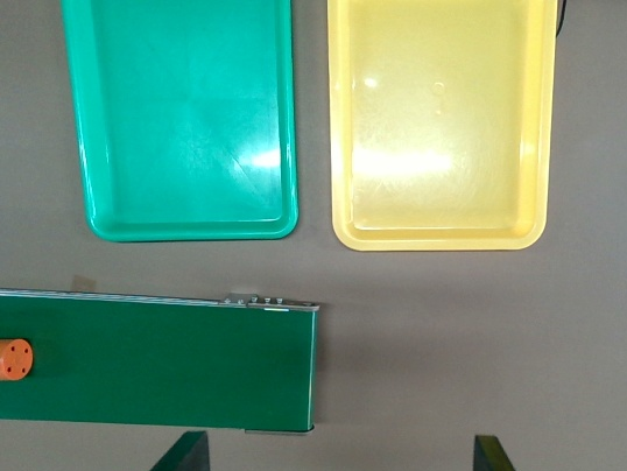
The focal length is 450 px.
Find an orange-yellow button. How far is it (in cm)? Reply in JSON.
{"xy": [16, 354], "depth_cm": 49.2}
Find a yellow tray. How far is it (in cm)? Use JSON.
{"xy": [441, 82], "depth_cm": 55.0}
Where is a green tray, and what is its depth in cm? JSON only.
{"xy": [182, 82], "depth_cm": 53.7}
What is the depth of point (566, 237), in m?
0.59
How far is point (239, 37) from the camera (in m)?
0.53
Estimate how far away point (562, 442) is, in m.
0.63
